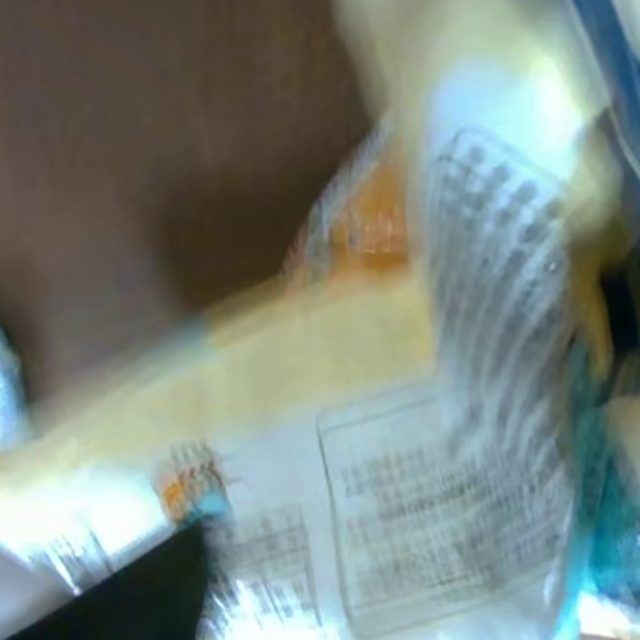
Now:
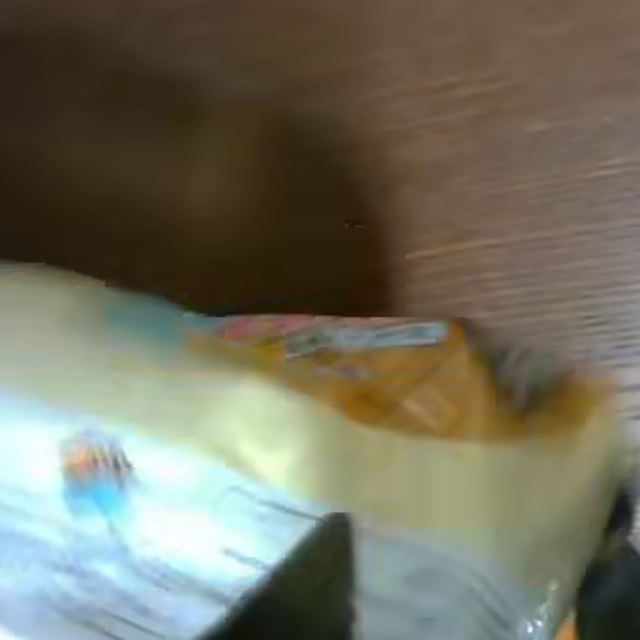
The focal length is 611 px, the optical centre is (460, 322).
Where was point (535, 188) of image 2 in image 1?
out of view
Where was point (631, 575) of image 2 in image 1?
on the gripper
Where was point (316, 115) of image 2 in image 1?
out of view
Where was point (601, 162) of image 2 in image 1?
out of view
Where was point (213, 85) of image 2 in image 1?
out of view
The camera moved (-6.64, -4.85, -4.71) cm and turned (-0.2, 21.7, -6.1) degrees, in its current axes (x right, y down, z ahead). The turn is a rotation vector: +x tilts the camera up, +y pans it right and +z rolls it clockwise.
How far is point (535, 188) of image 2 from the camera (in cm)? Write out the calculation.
Match in image 1: out of view, so can't triangulate
Estimated depth ≈ 15.2 cm
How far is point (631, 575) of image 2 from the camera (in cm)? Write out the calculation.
Match in image 1: it moves with the camera, so can't triangulate
Estimated depth ≈ 7.2 cm
